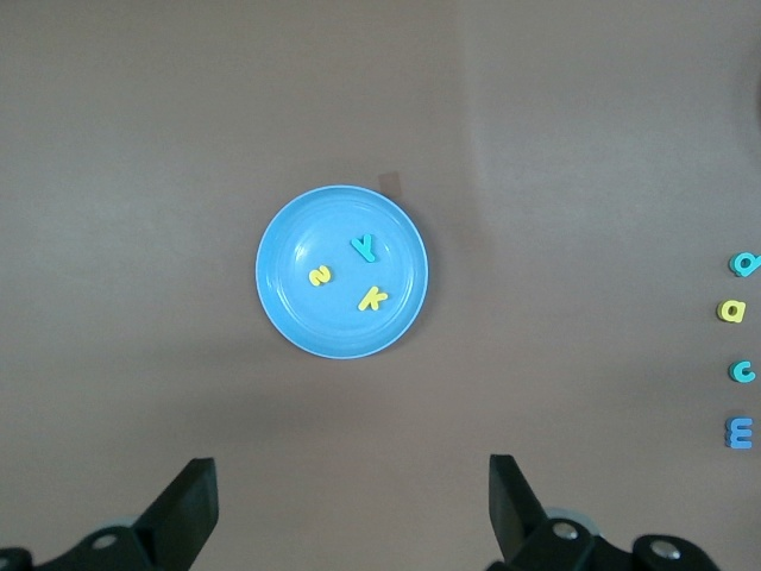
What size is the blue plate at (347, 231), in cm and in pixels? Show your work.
Real size ~ 19.8 cm
Opposite edges: (341, 186), (341, 358)
Size in pixels = 358 - 186 = 172 px
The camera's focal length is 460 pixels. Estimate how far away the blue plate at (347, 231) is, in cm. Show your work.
Depth = focal length * real size / size in pixels = 460 * 19.8 / 172 = 53.0 cm
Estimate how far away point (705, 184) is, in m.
0.521
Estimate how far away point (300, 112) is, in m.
0.539
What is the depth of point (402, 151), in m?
0.536
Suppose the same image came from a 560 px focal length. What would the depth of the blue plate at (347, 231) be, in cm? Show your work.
Depth = focal length * real size / size in pixels = 560 * 19.8 / 172 = 64.5 cm
